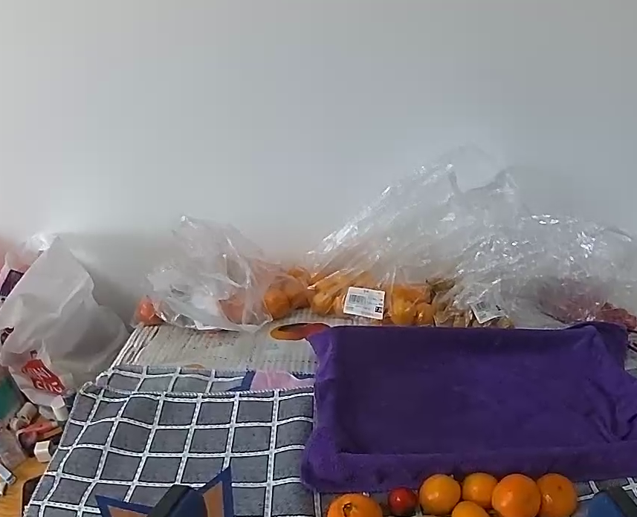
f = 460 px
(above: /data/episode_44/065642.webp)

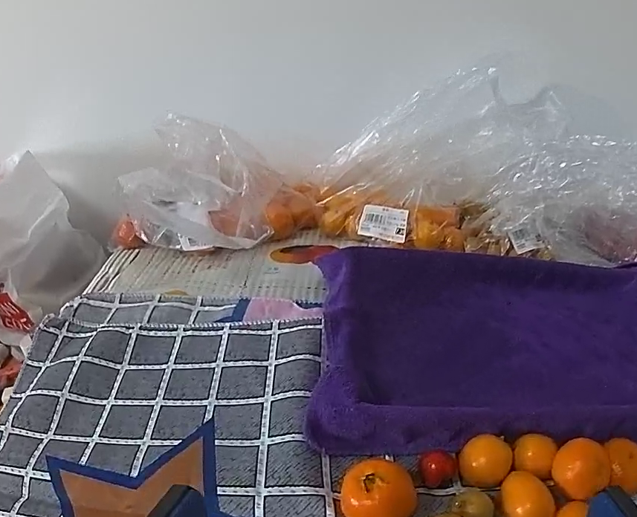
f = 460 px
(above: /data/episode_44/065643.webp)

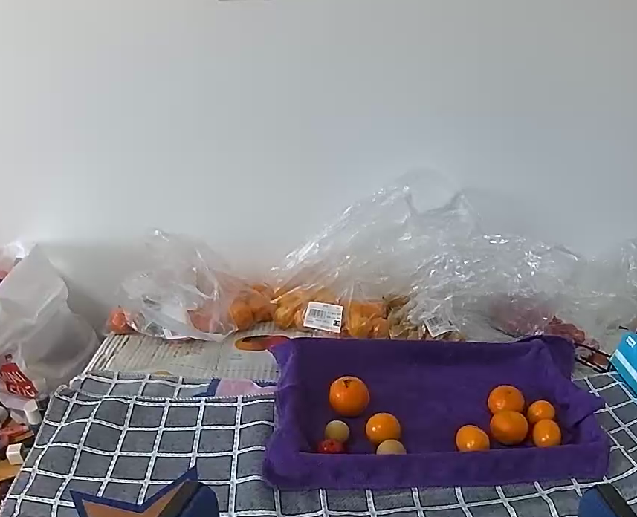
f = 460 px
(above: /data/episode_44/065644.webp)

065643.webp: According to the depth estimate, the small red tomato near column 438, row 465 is 24.1 cm from the camera.
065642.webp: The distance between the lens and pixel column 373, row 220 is 59.3 cm.
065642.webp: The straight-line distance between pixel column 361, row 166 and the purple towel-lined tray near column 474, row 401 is 35.6 cm.
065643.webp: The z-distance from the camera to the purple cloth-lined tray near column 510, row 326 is 37.8 cm.
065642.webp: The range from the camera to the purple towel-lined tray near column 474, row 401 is 43.4 cm.
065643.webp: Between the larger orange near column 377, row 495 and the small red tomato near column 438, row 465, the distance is 5.0 cm.
